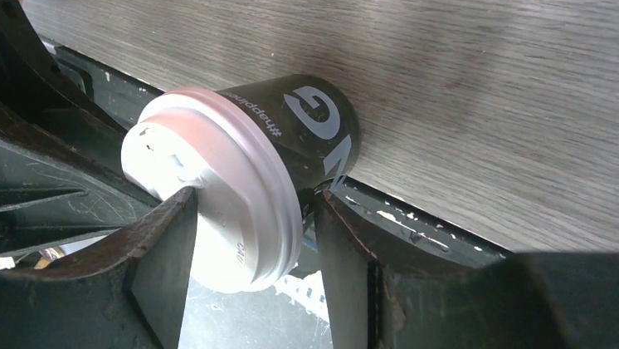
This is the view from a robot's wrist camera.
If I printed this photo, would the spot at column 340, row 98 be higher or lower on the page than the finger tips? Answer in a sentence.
The spot at column 340, row 98 is higher in the photo.
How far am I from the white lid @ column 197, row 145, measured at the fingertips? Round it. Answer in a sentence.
That's about 4 cm.
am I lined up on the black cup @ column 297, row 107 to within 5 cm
Yes.
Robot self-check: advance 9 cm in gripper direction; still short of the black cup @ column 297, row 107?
No.
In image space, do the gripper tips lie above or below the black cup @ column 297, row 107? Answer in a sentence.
In the 2D image, the gripper tips are below the black cup @ column 297, row 107.
